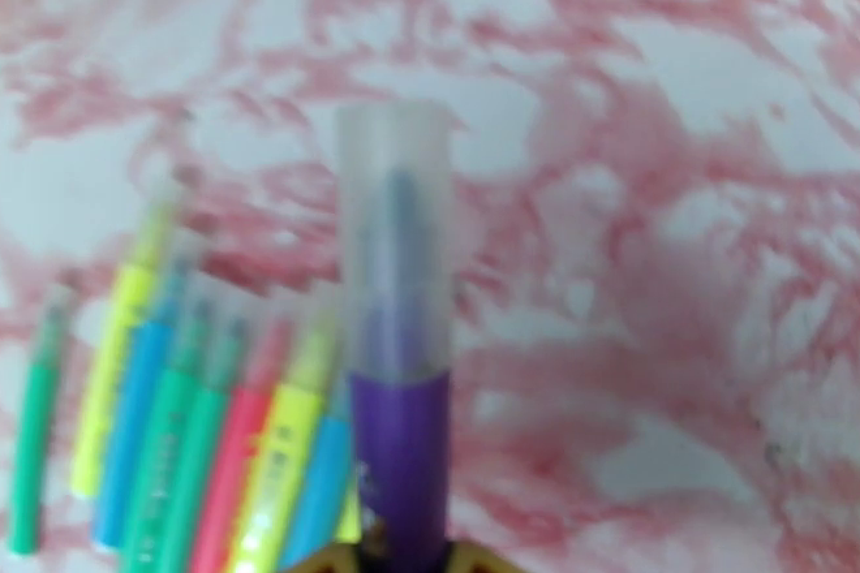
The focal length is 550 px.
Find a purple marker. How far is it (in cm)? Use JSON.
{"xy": [394, 156], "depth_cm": 6.5}
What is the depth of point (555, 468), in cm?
16.9
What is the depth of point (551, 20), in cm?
18.9
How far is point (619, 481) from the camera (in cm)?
16.5
